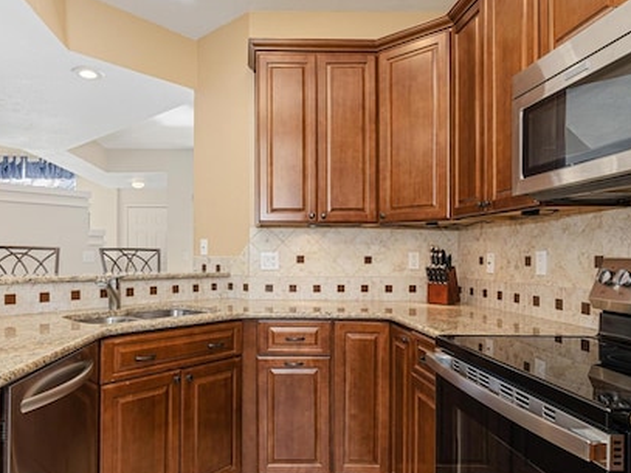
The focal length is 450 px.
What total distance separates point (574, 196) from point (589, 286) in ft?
1.80

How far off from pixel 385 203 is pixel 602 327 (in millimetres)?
1182

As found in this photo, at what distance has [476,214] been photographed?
85.5 inches

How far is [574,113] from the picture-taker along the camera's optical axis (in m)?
1.47

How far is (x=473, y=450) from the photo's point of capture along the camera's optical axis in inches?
55.7

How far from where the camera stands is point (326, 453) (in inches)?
87.8

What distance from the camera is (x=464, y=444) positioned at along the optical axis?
4.83 feet

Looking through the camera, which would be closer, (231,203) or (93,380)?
(93,380)

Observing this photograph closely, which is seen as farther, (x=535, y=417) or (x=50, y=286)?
(x=50, y=286)

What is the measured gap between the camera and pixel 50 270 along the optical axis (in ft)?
15.9

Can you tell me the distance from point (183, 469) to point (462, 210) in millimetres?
1794

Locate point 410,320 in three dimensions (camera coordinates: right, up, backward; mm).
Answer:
(417, -386, -2100)

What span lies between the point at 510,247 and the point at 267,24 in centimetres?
196

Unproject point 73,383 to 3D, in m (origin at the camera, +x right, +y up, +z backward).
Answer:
(-0.81, -0.49, -1.38)

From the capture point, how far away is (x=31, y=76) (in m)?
2.95

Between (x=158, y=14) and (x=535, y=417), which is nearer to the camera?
(x=535, y=417)

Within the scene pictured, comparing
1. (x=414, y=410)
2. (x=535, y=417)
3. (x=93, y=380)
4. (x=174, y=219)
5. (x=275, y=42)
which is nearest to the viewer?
(x=535, y=417)

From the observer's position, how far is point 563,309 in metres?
2.07

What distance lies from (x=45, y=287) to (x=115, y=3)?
1787 mm

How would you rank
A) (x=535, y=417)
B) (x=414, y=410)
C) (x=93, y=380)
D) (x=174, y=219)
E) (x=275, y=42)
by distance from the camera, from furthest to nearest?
(x=174, y=219) → (x=275, y=42) → (x=414, y=410) → (x=93, y=380) → (x=535, y=417)

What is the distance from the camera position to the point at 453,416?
5.08 ft

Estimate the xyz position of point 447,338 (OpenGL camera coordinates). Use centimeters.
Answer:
(45, -36, -163)

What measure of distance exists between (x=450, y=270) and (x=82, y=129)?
367cm
